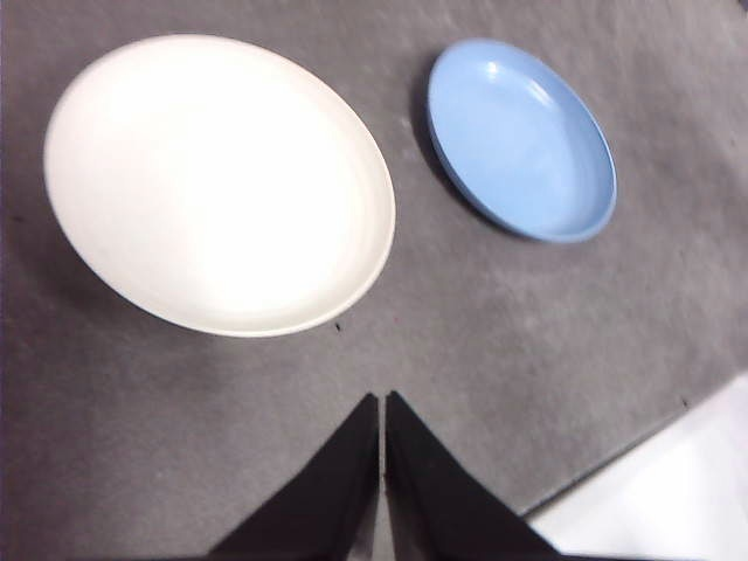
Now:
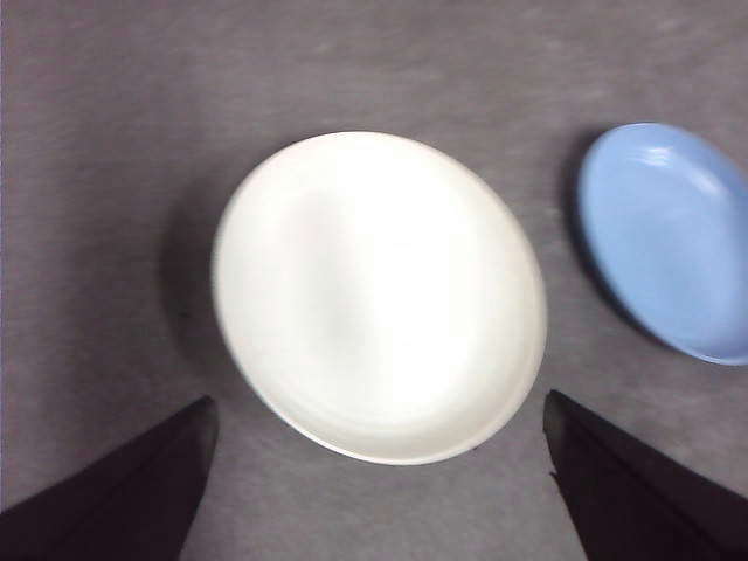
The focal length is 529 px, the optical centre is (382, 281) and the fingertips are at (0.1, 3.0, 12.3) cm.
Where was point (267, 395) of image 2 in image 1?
[105, 276]
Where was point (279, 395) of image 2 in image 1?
[120, 277]
